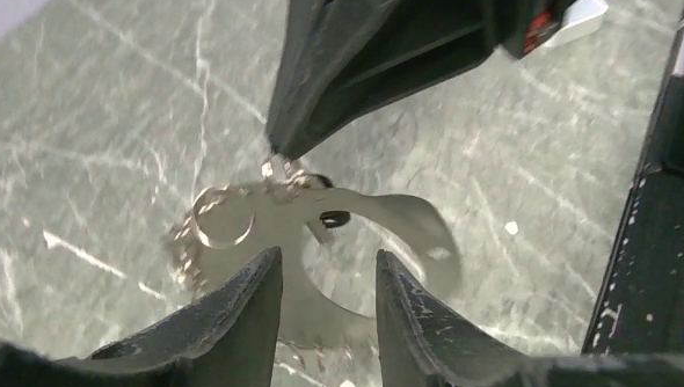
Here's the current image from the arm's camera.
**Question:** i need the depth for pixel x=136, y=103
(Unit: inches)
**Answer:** Around 20.4in.

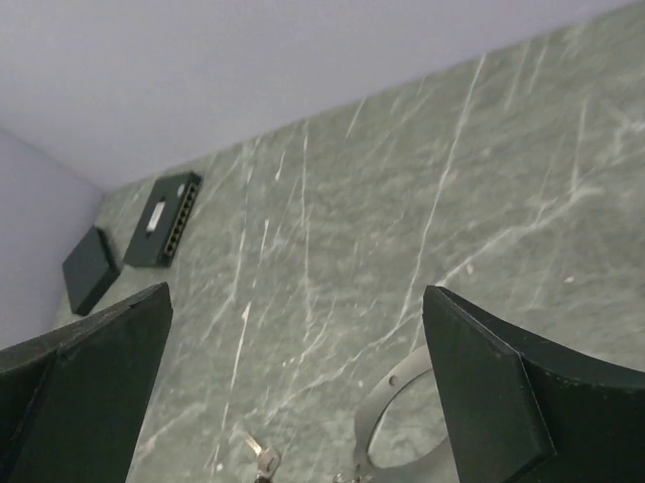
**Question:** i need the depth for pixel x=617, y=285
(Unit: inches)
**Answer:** Around 12.3in.

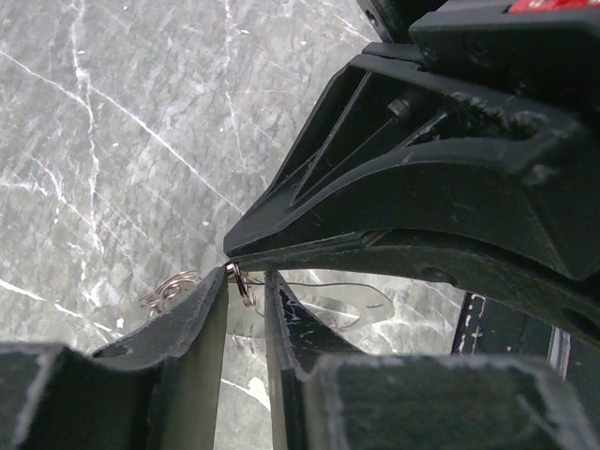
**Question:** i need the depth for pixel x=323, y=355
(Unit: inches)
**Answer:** Around 2.9in.

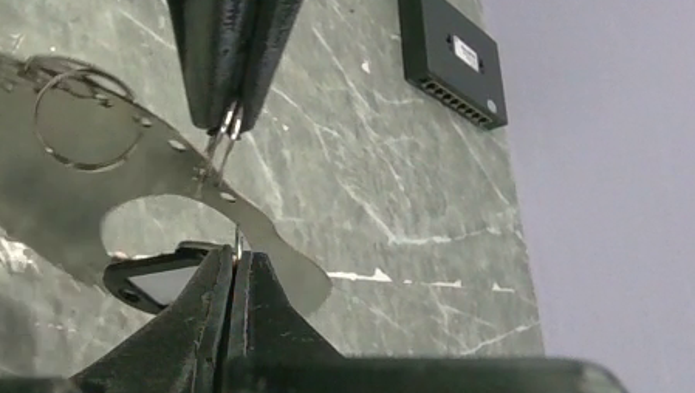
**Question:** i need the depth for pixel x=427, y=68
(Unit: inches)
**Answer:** Around 24.0in.

